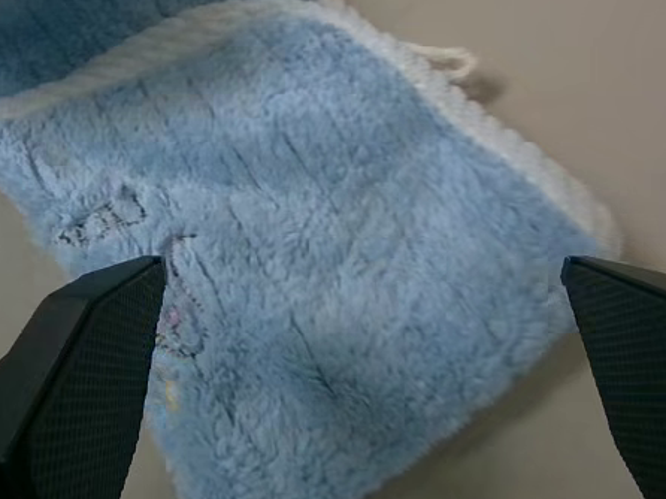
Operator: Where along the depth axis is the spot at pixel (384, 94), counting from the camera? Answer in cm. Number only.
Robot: 13.8
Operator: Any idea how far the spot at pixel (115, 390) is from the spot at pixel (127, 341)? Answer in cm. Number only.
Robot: 0.8
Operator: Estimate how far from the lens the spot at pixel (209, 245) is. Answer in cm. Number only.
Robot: 13.2
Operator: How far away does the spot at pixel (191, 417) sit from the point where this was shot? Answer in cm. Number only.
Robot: 12.5
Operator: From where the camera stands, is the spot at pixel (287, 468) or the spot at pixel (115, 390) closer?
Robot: spot at pixel (115, 390)
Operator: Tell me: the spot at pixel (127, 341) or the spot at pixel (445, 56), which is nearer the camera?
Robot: spot at pixel (127, 341)
